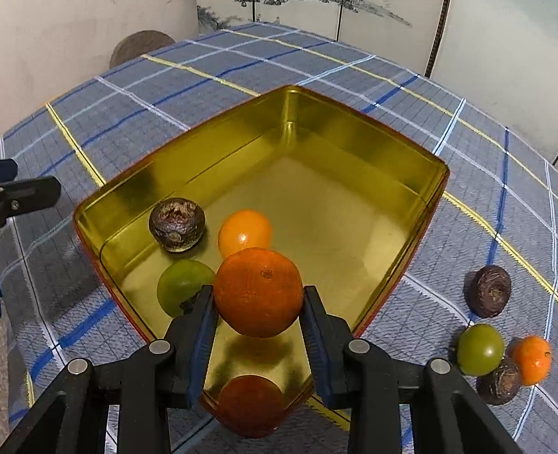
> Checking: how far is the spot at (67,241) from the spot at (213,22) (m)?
1.699 m
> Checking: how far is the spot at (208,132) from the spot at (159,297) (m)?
0.135 m
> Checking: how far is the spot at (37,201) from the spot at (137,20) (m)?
1.712 m
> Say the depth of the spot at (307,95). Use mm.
251 mm
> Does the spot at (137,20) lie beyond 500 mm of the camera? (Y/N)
Y
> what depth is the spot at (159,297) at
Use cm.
14.7 cm
